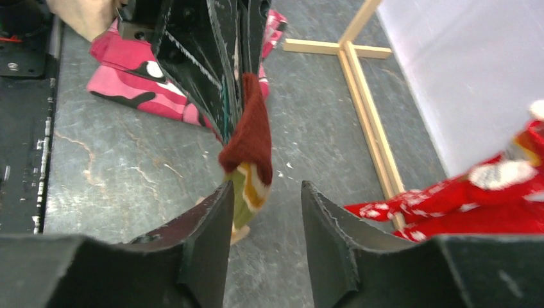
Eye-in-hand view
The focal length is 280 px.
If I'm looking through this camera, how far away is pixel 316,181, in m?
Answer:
~0.486 metres
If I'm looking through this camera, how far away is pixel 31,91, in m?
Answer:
~0.407 metres
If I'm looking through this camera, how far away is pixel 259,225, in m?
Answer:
~0.427 metres
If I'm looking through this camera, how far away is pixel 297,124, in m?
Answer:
~0.522 metres
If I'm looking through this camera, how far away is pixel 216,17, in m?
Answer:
~0.137 metres
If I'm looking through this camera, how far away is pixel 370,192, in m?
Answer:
~0.508 metres
